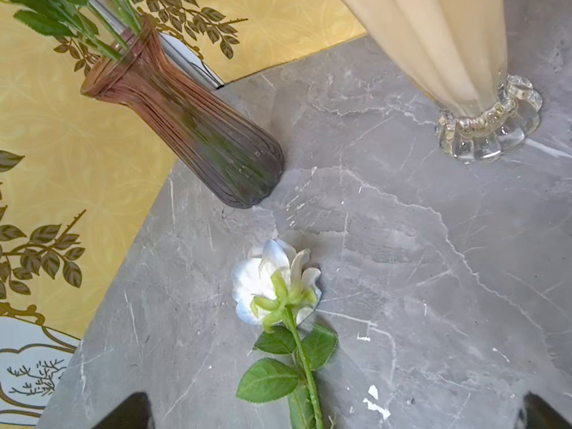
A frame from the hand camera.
distance the point at [372, 187] and the stem at [318, 418]
Use centimeters. Format: JSON
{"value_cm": 20.3}

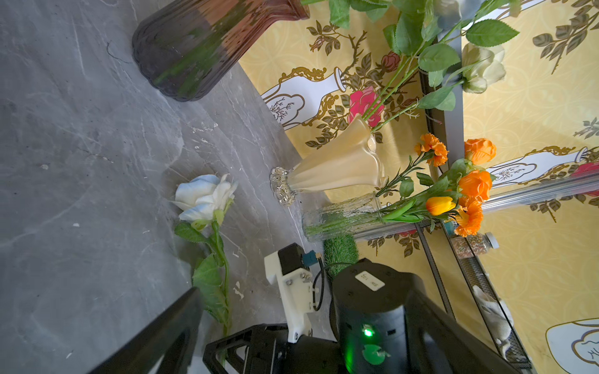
distance the point at [83, 104] and the bloom at [204, 197]
Use centimeters. Format: JSON
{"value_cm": 14.1}

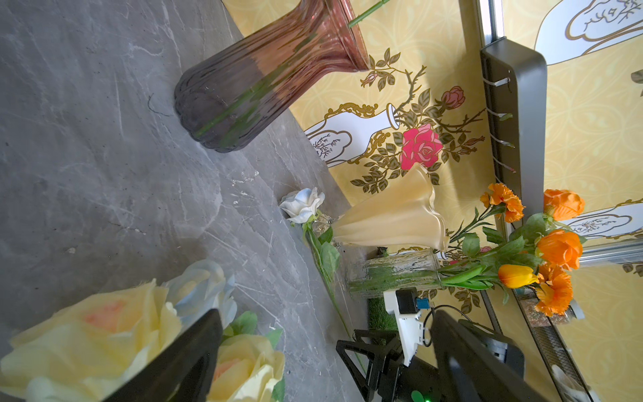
distance the point at [86, 64] and the soft cream bloom at [87, 330]
Use centimeters. Format: JSON
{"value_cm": 22.1}

